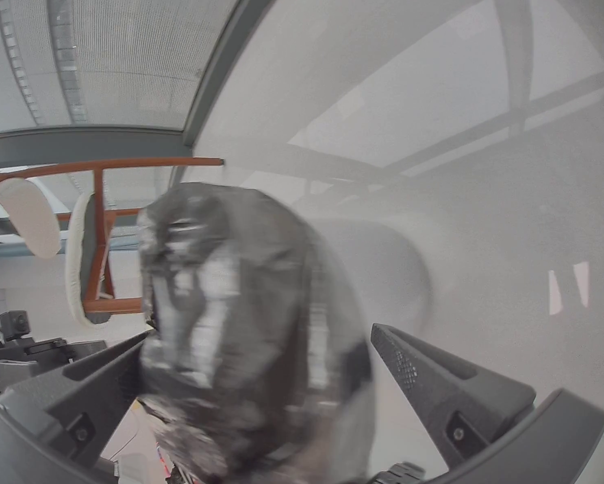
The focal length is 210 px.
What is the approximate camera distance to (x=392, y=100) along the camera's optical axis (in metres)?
0.21

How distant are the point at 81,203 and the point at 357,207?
59.7cm

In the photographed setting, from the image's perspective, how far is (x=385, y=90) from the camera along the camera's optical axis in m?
0.21

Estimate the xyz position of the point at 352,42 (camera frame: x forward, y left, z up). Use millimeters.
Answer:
(226, -83, 279)

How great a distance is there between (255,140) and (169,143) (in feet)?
2.18

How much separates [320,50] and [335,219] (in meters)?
0.28

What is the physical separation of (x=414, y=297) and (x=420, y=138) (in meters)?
0.17

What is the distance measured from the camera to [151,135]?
75.5 cm

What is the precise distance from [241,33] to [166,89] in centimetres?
40.1

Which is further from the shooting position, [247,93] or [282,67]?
[247,93]

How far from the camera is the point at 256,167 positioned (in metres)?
0.46

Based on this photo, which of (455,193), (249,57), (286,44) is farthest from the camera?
(249,57)

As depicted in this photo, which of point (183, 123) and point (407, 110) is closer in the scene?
point (407, 110)

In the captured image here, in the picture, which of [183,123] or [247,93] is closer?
[247,93]

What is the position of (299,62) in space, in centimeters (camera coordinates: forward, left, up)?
(30.8, -0.6, 32.5)

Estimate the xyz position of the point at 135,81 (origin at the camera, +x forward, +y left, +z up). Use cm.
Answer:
(50.3, 60.9, 60.6)

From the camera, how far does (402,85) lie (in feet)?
0.65

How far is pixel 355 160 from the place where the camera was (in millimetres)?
265

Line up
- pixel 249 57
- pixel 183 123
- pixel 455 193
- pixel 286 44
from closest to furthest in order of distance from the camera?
pixel 455 193
pixel 286 44
pixel 249 57
pixel 183 123

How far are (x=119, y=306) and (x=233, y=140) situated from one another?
510 mm

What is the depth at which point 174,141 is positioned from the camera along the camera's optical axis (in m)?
0.82

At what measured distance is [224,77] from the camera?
53.6 centimetres

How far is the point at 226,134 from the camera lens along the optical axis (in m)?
0.56
